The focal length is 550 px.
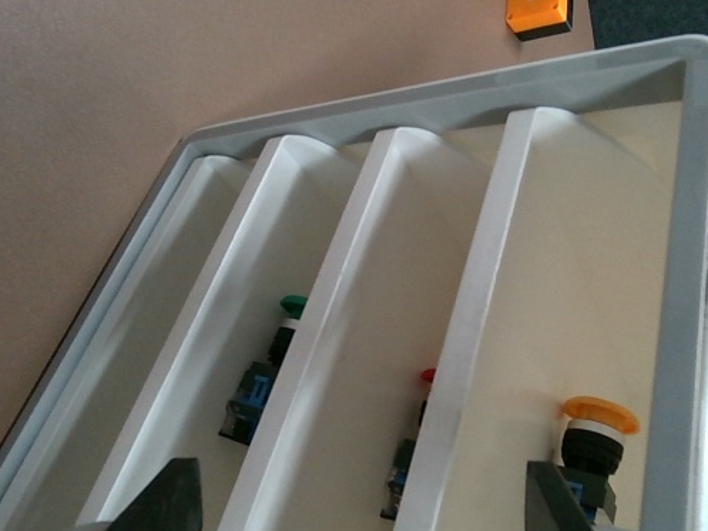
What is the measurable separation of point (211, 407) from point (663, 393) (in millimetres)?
197

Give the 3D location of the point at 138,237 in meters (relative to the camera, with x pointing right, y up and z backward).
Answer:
(-0.119, 0.016, -0.317)

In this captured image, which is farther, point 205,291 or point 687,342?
point 205,291

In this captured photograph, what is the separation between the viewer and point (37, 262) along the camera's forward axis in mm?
282

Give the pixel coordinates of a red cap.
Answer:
(429,377)

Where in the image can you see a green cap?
[291,308]

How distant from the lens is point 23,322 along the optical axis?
27.7 centimetres

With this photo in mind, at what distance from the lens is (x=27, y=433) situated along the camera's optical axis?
0.884 feet

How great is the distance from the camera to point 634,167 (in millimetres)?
222

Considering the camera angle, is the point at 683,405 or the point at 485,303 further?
the point at 485,303

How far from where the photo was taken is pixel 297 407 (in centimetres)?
20.6

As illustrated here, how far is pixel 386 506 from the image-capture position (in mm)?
244

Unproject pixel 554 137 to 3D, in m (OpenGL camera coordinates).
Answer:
(0.081, 0.052, -0.219)

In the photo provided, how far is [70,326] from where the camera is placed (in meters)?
0.298

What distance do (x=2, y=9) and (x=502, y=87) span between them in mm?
232

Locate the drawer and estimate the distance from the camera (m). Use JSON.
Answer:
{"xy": [586, 321], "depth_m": 0.256}

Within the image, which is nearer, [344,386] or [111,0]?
[344,386]

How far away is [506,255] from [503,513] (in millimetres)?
95

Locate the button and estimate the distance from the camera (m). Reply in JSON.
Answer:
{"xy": [596, 436], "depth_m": 0.259}

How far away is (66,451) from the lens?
0.881ft

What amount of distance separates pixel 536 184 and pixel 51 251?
0.236m
